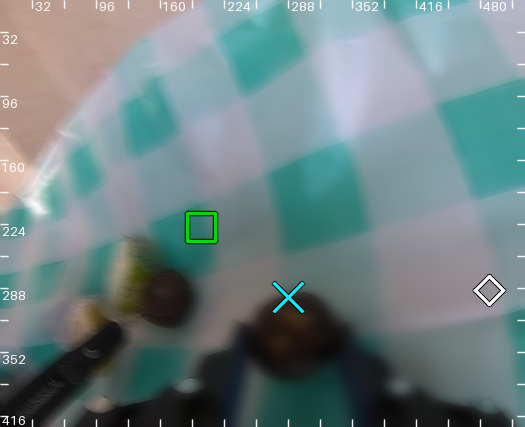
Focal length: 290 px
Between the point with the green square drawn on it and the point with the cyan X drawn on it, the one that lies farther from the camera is the point with the green square drawn on it.
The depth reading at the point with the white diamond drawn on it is 4 inches.
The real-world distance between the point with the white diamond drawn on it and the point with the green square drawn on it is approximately 7 inches.
